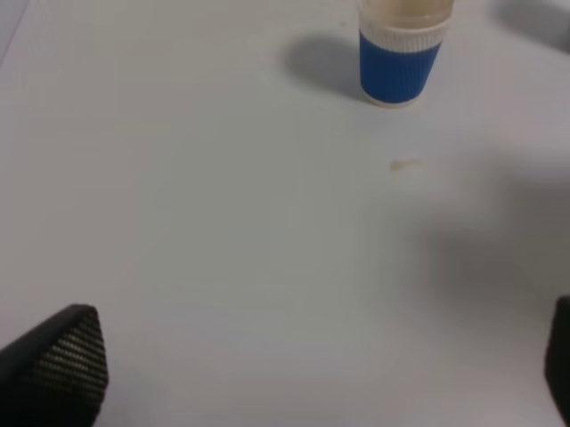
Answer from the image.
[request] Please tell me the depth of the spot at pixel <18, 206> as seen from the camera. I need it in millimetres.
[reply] 436 mm
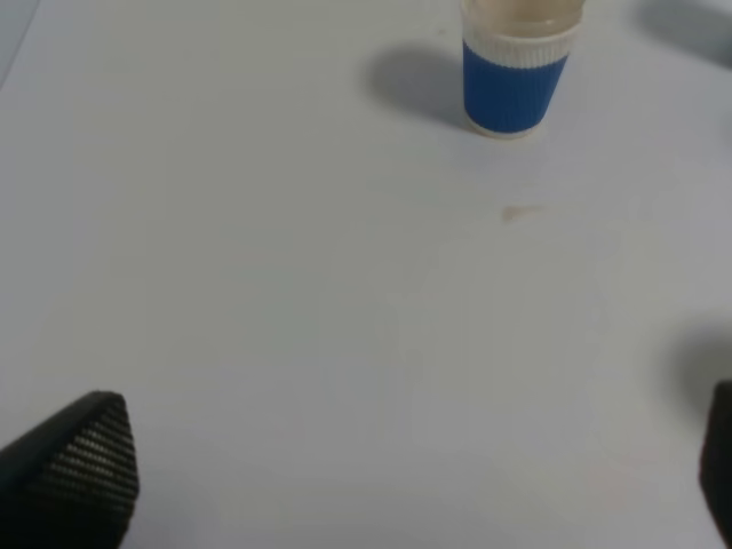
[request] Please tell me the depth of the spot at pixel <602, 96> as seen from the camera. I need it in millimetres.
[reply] 504 mm
